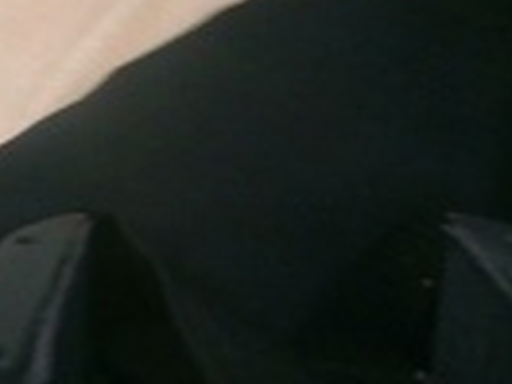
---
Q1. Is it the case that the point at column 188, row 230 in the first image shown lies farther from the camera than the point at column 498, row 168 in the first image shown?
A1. no

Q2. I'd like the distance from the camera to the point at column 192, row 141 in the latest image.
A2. ~15.4 centimeters

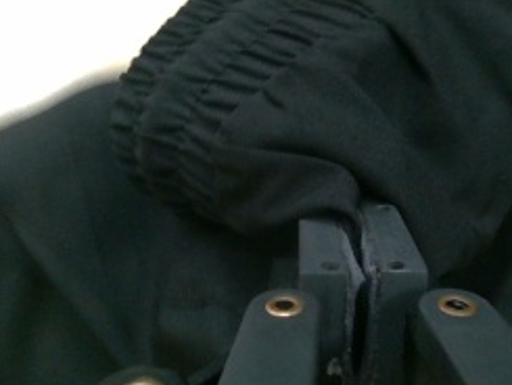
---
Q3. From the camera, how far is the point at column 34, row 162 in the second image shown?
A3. ~21.5 centimeters

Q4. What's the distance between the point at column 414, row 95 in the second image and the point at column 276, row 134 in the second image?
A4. ~4.5 centimeters

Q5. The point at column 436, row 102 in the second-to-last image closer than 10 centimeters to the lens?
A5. no

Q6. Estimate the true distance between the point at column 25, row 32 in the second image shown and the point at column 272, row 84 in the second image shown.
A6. ~26.8 centimeters

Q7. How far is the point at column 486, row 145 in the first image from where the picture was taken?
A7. ~16.5 centimeters

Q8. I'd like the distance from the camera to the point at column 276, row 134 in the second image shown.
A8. ~10.2 centimeters

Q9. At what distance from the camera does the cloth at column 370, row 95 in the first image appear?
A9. ~16.7 centimeters

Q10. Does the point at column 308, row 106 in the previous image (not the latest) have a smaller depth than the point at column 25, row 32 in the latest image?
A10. yes

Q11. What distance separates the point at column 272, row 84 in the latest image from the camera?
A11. ~10.6 centimeters

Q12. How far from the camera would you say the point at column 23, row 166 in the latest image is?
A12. ~21.4 centimeters

